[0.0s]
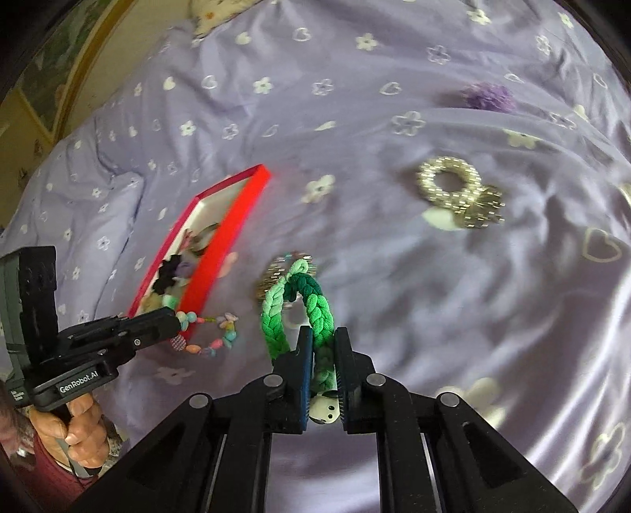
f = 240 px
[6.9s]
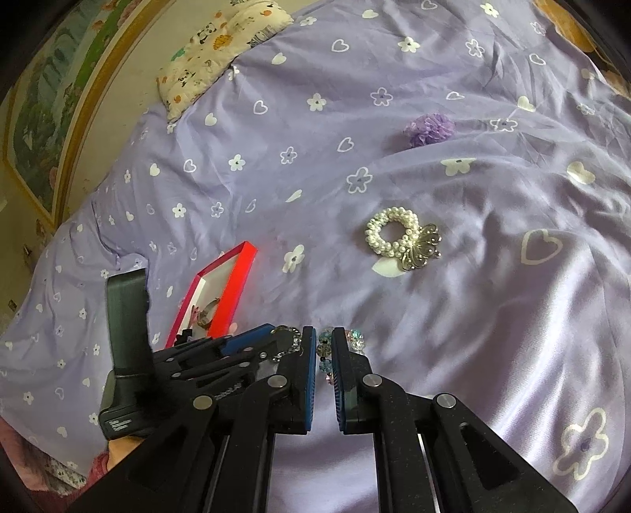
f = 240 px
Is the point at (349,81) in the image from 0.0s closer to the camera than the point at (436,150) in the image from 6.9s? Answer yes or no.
No.
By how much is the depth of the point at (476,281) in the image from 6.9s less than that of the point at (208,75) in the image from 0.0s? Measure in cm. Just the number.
23.3
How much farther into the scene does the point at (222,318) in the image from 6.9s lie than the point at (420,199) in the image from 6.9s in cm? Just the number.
9.0
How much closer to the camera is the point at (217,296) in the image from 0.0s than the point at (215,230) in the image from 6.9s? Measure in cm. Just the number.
33.7
